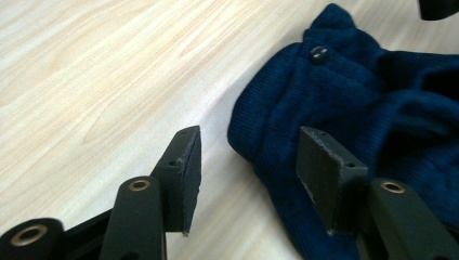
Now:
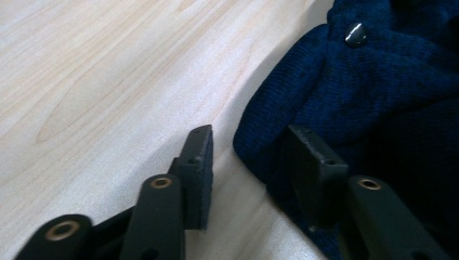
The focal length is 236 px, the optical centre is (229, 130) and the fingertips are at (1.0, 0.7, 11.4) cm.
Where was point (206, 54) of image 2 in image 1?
[197, 86]
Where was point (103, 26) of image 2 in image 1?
[128, 67]
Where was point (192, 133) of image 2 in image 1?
[178, 134]
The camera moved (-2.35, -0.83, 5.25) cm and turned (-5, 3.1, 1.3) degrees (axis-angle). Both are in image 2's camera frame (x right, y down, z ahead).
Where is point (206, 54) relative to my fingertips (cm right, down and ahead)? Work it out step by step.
Match in image 1: (197, 86)
Lens distortion: small
Corrected for the turn = (197, 86) rotated by (5, -3.1, -1.3) degrees = (182, 65)
Shift in x = 182 - 206 = -24 px
Pixels from centre = 182 - 229 = -47 px
Depth = (focal length * move right - pixels from centre * move ahead) / shift = (236 * (-2.35) - (-47) * 5.25) / (-24) = (-554.6 - (-246.75)) / (-24) = -307.85 / (-24) = 12.8 cm
Right of the camera = (x - centre x) * depth / focal length = (206 - 229) * 12.8 / 236 = -1.2 cm
Down from the camera = (y - centre y) * depth / focal length = (54 - 130) * 12.8 / 236 = -4.1 cm
Offset = (right, down, depth) - fingertips = (-1.2, -4.1, 12.8) - (1.0, 0.7, 11.4) = (-2.2, -4.8, 1.4) cm
Between the fingers? no
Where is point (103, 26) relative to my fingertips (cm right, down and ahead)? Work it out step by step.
Match in image 1: (128, 67)
Lens distortion: small
Corrected for the turn = (128, 67) rotated by (5, -3.1, -1.3) degrees = (108, 45)
Shift in y = 45 - 26 = 19 px
Pixels from centre = 45 - 130 = -85 px
Depth = (focal length * move down - pixels from centre * move ahead) / shift = (236 * (-0.83) - (-85) * 5.25) / 19 = (-195.88 - (-446.25)) / 19 = 250.37 / 19 = 13.2 cm
Right of the camera = (x - centre x) * depth / focal length = (103 - 229) * 13.2 / 236 = -7.0 cm
Down from the camera = (y - centre y) * depth / focal length = (26 - 130) * 13.2 / 236 = -5.8 cm
Offset = (right, down, depth) - fingertips = (-7.0, -5.8, 13.2) - (1.0, 0.7, 11.4) = (-8.0, -6.5, 1.8) cm
Between the fingers? no
